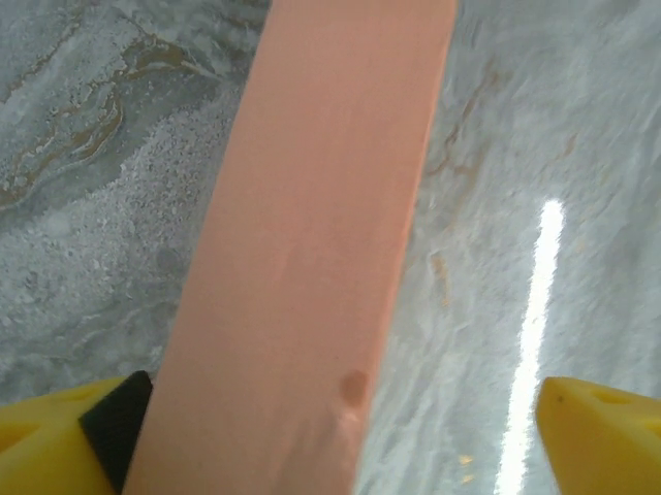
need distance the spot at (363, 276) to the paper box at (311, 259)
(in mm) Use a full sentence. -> The paper box at (311, 259) lies at a distance from the spot at (363, 276) of about 10 millimeters.
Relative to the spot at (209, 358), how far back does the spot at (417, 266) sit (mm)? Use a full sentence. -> From the camera, the spot at (417, 266) is more distant than the spot at (209, 358) by 108 millimeters.
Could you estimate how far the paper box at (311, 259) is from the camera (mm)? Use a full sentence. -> The depth of the paper box at (311, 259) is 78 millimeters.
